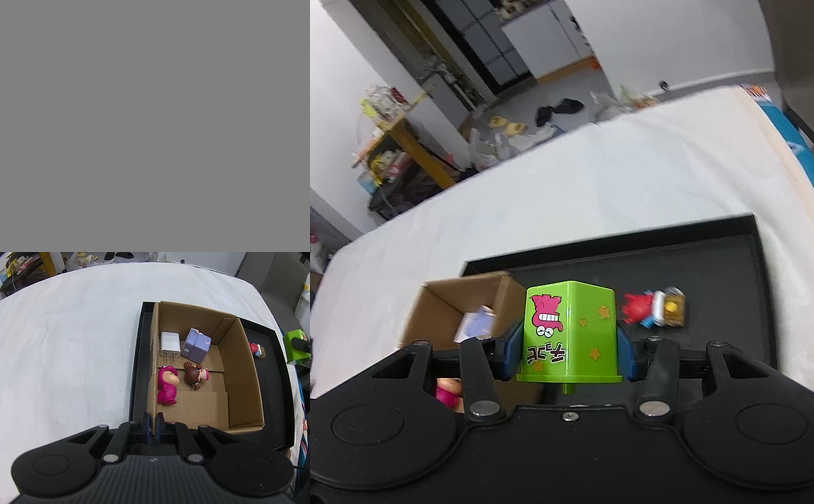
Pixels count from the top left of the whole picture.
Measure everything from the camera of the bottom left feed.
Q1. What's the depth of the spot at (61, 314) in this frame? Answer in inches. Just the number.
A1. 13

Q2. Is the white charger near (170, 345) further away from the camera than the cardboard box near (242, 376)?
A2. yes

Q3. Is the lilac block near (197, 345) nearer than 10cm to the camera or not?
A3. no

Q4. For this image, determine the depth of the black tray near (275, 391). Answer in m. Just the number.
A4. 0.29

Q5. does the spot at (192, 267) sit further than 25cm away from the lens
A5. yes

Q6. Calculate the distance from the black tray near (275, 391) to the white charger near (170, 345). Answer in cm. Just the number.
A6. 31

